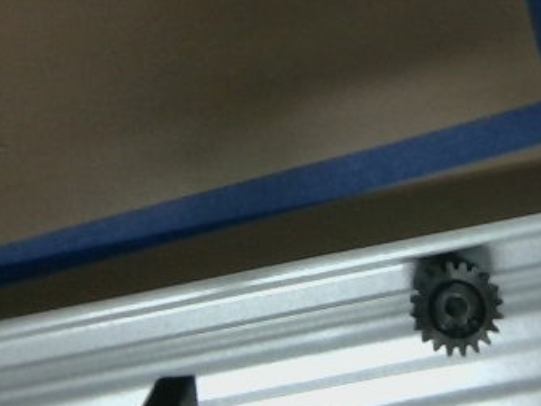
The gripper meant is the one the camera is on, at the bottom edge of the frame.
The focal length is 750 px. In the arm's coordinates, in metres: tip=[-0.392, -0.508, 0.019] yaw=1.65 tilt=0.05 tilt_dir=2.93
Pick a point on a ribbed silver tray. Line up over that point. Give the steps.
Ribbed silver tray: pixel (330, 395)
Spot straight below the gripper: (412, 348)
Offset right in the image: about -0.021 m
Offset up in the image: about -0.012 m
Image right, in the arm's axes = (cos(yaw), sin(yaw)) = (cos(1.65), sin(1.65)) = (-0.079, 0.997)
Image up, in the arm's axes = (-sin(yaw), cos(yaw)) = (-0.997, -0.079)
Move = offset right * image right + offset up * image up = -0.021 * (-0.079, 0.997) + (-0.012) * (-0.997, -0.079) = (0.014, -0.020) m
Goal = tip + move = (-0.392, -0.508) + (0.014, -0.020) = (-0.378, -0.528) m
Distance to move = sqrt(0.014^2 + (-0.020)^2) = 0.024 m
Lined up to begin with (within 0.02 m)? 0.024 >= 0.02, so no
